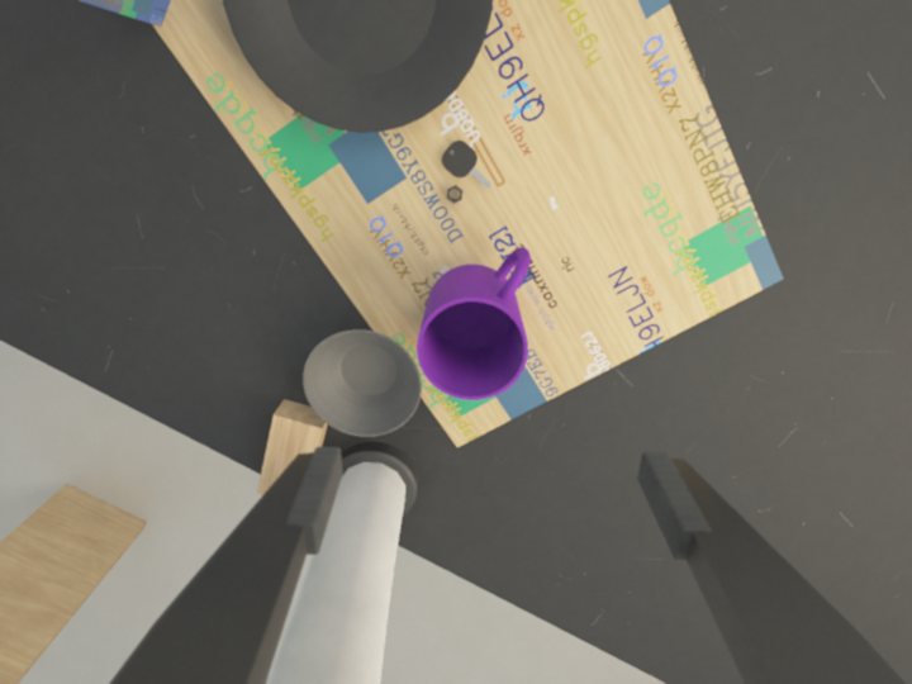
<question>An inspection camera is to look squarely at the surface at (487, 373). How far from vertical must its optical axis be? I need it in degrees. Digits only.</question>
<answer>90</answer>
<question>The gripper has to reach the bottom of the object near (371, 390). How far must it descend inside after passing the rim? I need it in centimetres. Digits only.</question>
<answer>3.2</answer>
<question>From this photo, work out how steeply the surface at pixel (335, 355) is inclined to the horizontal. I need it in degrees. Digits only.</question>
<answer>44</answer>
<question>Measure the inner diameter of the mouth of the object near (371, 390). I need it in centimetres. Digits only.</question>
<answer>10.4</answer>
